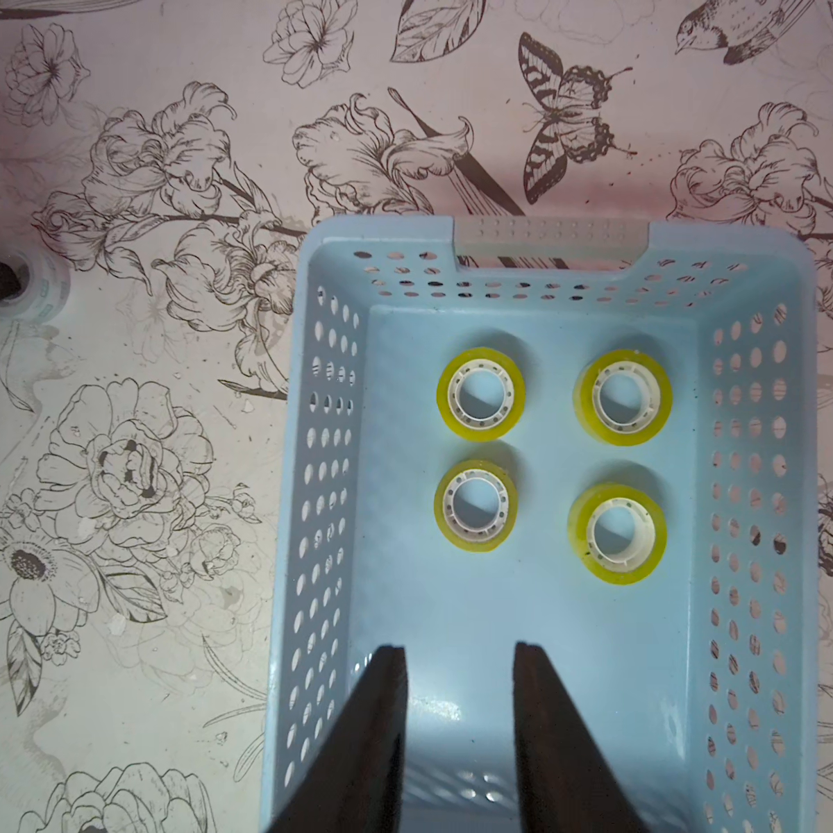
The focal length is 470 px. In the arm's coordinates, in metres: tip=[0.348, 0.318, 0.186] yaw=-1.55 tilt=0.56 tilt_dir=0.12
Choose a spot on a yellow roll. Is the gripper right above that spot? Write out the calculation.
Yellow roll: at (629, 565)
Spot straight below the gripper: (479, 541)
Error right in the image ≈ 0.080 m
Error up in the image ≈ -0.011 m
Image right, in the arm's axes = (cos(yaw), sin(yaw)) = (cos(-1.55), sin(-1.55)) = (0.021, -1.000)
Image up, in the arm's axes = (-sin(yaw), cos(yaw)) = (1.000, 0.021)
Move = error right × image right + error up × image up = 0.080 × (0.021, -1.000) + (-0.011) × (1.000, 0.021) = (-0.009, -0.080) m
Goal = tip + move = (0.348, 0.318) + (-0.009, -0.080) = (0.339, 0.238) m
Distance to move = √((-0.009)² + (-0.080)²) = 0.081 m
Lined up (within 0.02 m)? 0.081 ≥ 0.02, so no
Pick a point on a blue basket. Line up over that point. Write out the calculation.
Blue basket: at (685, 654)
Spot straight below the gripper: (479, 541)
Error right in the image ≈ 0.115 m
Error up in the image ≈ -0.059 m
Image right, in the arm's axes = (cos(yaw), sin(yaw)) = (cos(-1.55), sin(-1.55)) = (0.021, -1.000)
Image up, in the arm's axes = (-sin(yaw), cos(yaw)) = (1.000, 0.021)
Move = error right × image right + error up × image up = 0.115 × (0.021, -1.000) + (-0.059) × (1.000, 0.021) = (-0.057, -0.116) m
Goal = tip + move = (0.348, 0.318) + (-0.057, -0.116) = (0.291, 0.202) m
Distance to move = √((-0.057)² + (-0.116)²) = 0.129 m
Lined up before the move (within 0.02 m)? 0.129 ≥ 0.02, so no
